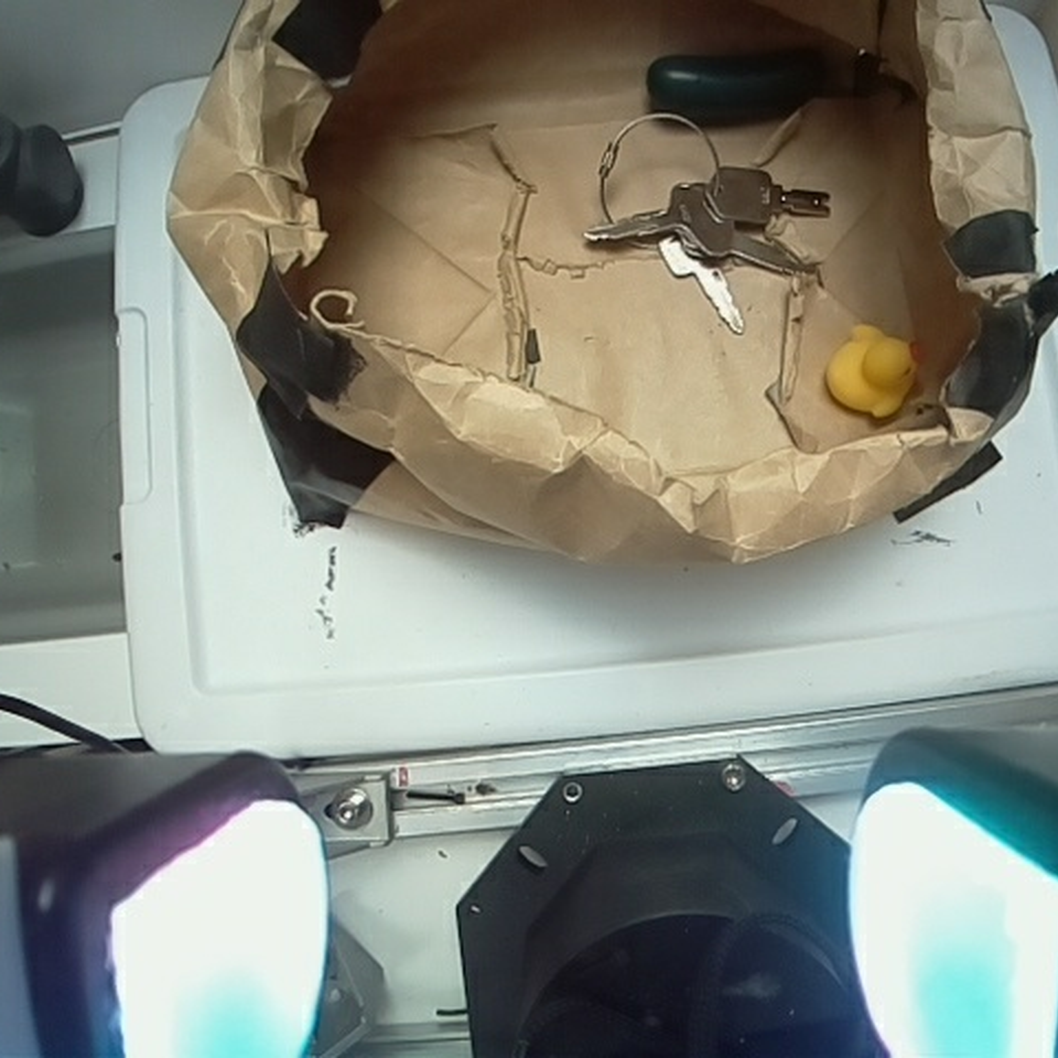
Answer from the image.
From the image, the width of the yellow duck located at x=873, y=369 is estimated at 3.3 centimeters.
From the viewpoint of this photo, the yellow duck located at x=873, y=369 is 28.7 centimeters away.
